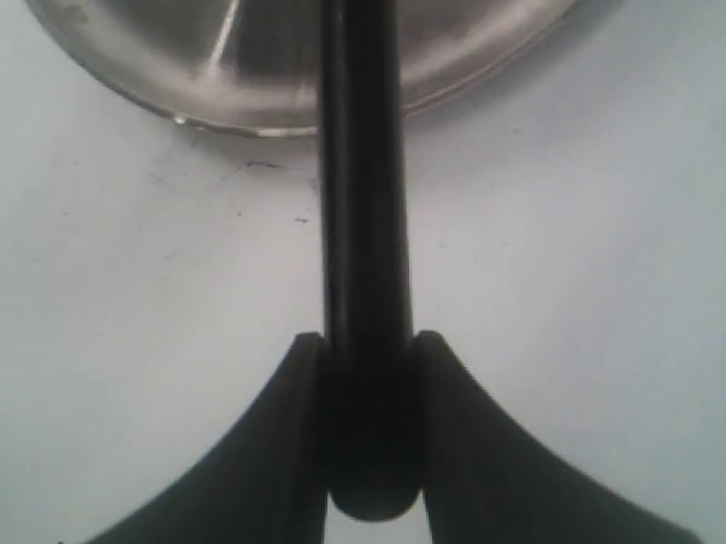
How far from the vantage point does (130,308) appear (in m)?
0.233

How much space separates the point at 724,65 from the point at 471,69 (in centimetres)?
8.1

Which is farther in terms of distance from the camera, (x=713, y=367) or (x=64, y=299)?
(x=64, y=299)

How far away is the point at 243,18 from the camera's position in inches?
8.31

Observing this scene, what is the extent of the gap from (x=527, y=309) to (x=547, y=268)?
0.015 meters

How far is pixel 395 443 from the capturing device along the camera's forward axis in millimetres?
80

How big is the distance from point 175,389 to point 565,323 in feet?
0.479

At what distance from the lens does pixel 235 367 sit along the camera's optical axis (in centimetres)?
22.6

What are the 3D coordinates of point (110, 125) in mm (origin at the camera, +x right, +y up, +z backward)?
(-99, 58, -232)

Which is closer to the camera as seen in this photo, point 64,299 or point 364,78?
point 364,78

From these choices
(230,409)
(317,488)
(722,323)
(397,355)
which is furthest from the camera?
(230,409)

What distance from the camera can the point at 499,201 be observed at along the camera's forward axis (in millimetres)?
205

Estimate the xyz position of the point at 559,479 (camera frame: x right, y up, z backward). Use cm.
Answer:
(2.3, -2.4, -7.1)

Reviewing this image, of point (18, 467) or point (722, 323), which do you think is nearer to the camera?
point (722, 323)

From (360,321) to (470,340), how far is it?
0.364ft

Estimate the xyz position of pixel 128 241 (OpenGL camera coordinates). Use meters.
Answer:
(-0.092, 0.012, -0.231)

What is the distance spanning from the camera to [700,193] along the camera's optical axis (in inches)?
7.65

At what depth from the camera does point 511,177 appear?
204mm

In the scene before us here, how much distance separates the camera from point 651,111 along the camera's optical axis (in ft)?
0.642

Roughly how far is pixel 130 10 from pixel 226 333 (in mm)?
125

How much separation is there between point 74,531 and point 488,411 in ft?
0.723

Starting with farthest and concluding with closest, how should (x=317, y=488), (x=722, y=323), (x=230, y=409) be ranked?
1. (x=230, y=409)
2. (x=722, y=323)
3. (x=317, y=488)

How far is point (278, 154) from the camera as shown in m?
0.219
